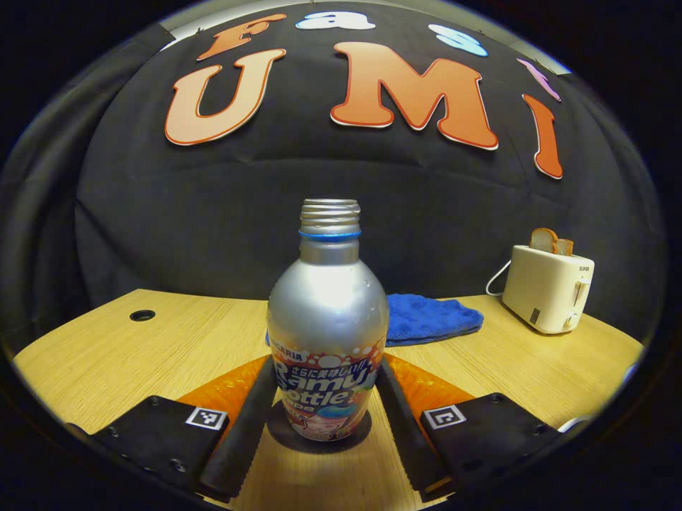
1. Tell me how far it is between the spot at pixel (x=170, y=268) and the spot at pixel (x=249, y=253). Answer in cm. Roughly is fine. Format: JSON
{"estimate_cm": 21}
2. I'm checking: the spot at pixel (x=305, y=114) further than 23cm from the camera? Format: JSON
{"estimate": true}
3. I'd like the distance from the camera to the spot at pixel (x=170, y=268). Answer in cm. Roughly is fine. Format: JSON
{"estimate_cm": 41}
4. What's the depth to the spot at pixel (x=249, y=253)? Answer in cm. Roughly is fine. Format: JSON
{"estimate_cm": 41}
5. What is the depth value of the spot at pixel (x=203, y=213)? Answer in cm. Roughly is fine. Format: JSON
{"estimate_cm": 38}
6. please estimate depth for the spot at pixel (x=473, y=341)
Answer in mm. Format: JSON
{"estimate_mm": 293}
